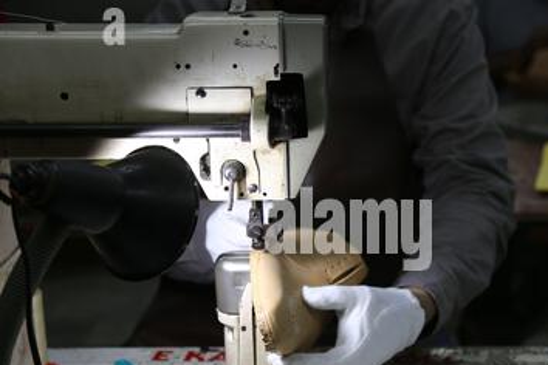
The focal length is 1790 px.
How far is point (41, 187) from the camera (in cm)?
159.7
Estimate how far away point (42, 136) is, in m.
1.884
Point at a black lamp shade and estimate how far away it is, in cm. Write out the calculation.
Location: (150, 215)
Edge pixels: (130, 279), (171, 150)
Size in the image = √((171 − 130)² + (279 − 150)²) = 135 px
True size ≈ 12.9 cm
Depth = focal length × true size / size in the image = 1790 × 12.9 / 135 = 171.0 cm
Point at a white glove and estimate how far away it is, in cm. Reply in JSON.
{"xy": [353, 342], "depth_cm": 199.1}
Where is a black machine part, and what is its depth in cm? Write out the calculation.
Location: (287, 109)
Edge pixels: (285, 141), (288, 73)
Size in the image = √((288 − 285)² + (141 − 73)²) = 68 px
True size ≈ 7.2 cm
Depth = focal length × true size / size in the image = 1790 × 7.2 / 68 = 189.5 cm
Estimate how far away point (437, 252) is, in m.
2.263
